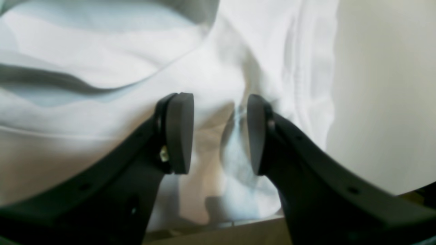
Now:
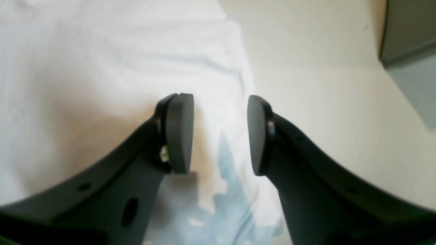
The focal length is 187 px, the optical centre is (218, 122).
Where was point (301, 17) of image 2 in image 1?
out of view
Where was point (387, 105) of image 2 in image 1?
out of view
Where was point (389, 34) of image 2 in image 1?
out of view
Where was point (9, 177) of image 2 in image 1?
out of view
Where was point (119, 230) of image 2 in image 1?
on the gripper
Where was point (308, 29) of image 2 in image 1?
out of view
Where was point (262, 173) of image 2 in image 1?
on the gripper
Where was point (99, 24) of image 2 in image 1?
out of view
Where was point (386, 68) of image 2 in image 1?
out of view
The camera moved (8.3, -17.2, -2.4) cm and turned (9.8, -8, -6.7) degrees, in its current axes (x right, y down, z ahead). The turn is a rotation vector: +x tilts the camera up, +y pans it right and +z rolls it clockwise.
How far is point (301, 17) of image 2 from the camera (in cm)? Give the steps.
Match in image 1: out of view, so can't triangulate
Depth ≈ 21.9 cm
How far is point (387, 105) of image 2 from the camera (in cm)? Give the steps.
Match in image 1: out of view, so can't triangulate
Depth ≈ 22.6 cm
